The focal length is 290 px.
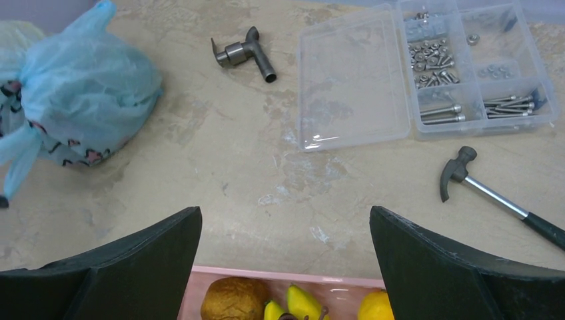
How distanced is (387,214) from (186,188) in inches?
12.89

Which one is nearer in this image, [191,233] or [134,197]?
[191,233]

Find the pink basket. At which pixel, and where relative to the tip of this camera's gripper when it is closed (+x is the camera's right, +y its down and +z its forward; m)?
(286, 275), offset (0.000, 0.071, 0.104)

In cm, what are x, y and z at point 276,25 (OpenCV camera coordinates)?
(-1.9, -22.6, 46.9)

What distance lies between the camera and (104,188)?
1.412 ft

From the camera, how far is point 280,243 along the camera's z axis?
1.117ft

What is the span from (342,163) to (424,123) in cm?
10.8

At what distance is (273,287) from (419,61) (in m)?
0.334

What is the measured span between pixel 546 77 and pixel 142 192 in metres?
0.512

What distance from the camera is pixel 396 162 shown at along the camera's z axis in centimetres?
34.2

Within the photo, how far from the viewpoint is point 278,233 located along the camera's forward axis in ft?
1.133

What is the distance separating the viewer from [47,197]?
0.450 metres

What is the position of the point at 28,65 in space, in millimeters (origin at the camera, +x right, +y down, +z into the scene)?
(-308, -118, 340)

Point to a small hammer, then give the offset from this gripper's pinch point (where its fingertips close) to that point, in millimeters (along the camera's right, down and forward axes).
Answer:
(493,193), offset (215, 4, 148)

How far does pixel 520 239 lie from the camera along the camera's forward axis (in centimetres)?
28.5

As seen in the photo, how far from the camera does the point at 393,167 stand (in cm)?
34.1

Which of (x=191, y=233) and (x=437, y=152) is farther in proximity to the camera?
(x=437, y=152)

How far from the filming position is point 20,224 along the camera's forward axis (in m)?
0.443

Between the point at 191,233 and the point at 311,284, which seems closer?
the point at 191,233
